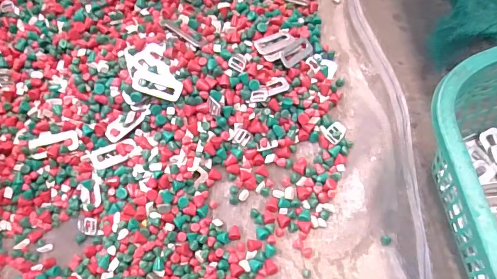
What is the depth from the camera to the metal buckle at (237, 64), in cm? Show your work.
Edges: (229, 59), (245, 67)
True size across the line of sight: about 2.4 cm
Size in the image = sqrt((245 - 229)^2 + (67 - 59)^2) = 18 px
Focal length: about 390 px
Distance from the camera = focal length * true size / size in the image = 390 * 2.4 / 18 = 52.0 cm
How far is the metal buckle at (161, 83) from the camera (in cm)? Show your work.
Edges: (131, 78), (181, 92)
True size across the line of sight: about 6.5 cm
Size in the image = sqrt((181 - 131)^2 + (92 - 78)^2) = 52 px
Distance from the camera = focal length * true size / size in the image = 390 * 6.5 / 52 = 48.8 cm
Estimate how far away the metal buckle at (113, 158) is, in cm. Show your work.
Edges: (91, 162), (137, 145)
True size across the line of sight: about 6.3 cm
Size in the image = sqrt((137 - 91)^2 + (162 - 145)^2) = 49 px
Distance from the camera = focal length * true size / size in the image = 390 * 6.3 / 49 = 50.1 cm
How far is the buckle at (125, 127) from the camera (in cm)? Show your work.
Edges: (107, 138), (150, 104)
True size across the line of sight: about 7.0 cm
Size in the image = sqrt((150 - 107)^2 + (138 - 104)^2) = 55 px
Distance from the camera = focal length * true size / size in the image = 390 * 7.0 / 55 = 49.6 cm
